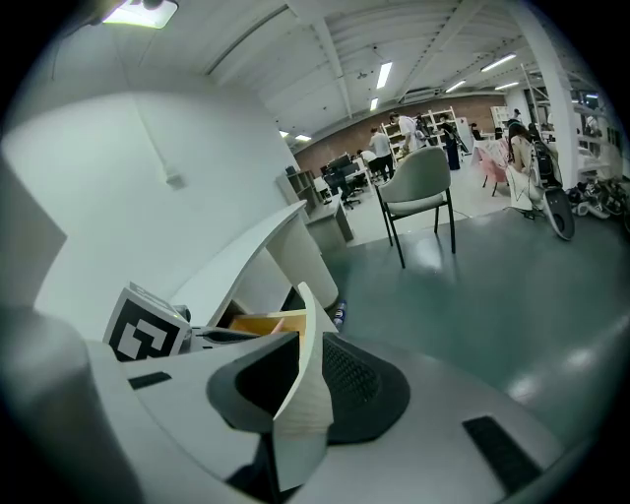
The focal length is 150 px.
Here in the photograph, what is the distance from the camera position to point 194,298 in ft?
1.18

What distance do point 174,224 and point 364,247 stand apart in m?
1.61

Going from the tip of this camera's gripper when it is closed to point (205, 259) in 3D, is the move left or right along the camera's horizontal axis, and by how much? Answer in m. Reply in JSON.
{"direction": "left", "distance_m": 0.623}

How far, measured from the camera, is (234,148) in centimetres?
109.5

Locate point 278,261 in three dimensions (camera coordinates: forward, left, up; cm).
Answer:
(91.6, 20.7, -1.0)

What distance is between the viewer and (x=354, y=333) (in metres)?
0.86

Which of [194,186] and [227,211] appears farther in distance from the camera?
[227,211]

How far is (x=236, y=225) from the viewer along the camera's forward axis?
1027mm

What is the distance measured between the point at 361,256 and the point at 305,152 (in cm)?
569.1

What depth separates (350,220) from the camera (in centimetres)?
291.0

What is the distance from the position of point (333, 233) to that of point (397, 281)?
0.92 metres

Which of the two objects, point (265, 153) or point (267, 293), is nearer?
point (267, 293)

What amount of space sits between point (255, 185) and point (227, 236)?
0.63 metres

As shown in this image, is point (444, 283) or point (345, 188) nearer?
point (444, 283)

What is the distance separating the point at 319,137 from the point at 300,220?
5936mm

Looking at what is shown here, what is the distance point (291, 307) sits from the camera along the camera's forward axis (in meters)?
1.33

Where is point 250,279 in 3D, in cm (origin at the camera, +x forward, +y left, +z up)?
(107.0, 45.5, -14.5)

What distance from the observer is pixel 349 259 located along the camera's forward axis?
1509 millimetres

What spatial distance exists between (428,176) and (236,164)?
1.42m

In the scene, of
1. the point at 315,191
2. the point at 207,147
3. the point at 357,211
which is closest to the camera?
the point at 207,147

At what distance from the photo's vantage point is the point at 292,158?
2078 millimetres

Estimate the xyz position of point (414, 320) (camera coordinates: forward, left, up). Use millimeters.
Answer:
(729, -599, -351)

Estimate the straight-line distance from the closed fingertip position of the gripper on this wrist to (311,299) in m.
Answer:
0.14

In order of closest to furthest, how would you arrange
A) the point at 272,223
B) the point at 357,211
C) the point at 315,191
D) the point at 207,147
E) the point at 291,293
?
the point at 272,223, the point at 207,147, the point at 291,293, the point at 315,191, the point at 357,211

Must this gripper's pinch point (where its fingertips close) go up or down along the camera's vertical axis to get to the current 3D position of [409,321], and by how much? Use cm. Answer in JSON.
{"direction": "down", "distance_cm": 30.6}

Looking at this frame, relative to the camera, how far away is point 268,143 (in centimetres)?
157.3

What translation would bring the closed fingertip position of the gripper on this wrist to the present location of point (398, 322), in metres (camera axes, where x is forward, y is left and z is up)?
(0.670, -0.522, -0.319)
